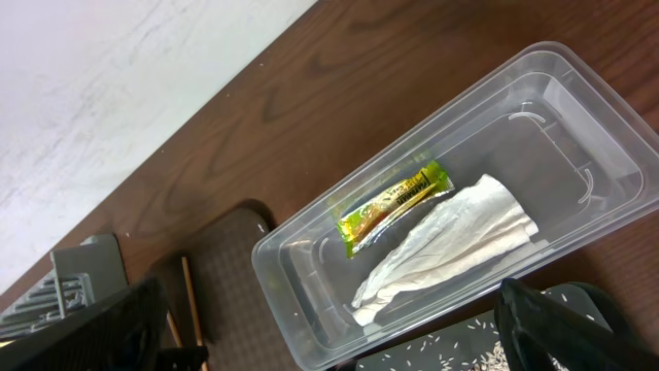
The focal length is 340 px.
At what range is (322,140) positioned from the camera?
0.427m

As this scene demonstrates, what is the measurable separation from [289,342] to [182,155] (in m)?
0.371

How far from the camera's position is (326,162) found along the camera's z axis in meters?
0.421

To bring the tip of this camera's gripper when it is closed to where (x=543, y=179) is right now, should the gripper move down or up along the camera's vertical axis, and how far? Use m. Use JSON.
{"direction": "up", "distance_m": 0.039}

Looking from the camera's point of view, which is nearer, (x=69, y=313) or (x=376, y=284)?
(x=376, y=284)

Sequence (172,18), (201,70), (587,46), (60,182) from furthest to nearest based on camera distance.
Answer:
(60,182) > (201,70) > (172,18) > (587,46)

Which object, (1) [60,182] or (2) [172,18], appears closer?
(2) [172,18]

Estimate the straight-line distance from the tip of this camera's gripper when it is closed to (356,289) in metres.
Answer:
0.306

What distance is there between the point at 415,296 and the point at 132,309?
0.310m

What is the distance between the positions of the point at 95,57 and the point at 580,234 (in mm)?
533

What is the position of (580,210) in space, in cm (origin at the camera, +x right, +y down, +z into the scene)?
(22.3, 2.4, 29.1)

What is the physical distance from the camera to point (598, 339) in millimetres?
63

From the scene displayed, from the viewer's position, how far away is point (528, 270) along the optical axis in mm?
298

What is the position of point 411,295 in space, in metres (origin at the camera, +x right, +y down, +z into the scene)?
(0.088, 0.115, 0.344)

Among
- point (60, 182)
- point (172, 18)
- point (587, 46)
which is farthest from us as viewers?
point (60, 182)

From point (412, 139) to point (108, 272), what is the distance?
0.564 meters

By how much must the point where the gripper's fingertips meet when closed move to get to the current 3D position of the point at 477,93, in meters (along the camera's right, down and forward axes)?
(0.119, -0.106, 0.167)

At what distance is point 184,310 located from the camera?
512 millimetres

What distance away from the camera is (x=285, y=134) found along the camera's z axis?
1.490 ft

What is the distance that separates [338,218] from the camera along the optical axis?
39.0 cm

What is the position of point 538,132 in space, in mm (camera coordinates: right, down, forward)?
(198, -48, 311)

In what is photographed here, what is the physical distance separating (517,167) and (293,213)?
0.261 metres

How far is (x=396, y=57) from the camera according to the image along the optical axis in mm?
390

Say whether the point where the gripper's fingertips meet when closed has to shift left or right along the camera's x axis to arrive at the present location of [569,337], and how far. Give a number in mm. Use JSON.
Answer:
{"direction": "right", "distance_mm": 50}

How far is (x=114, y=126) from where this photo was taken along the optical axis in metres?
0.491

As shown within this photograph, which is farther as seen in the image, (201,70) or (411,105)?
(201,70)

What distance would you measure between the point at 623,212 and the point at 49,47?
0.573 metres
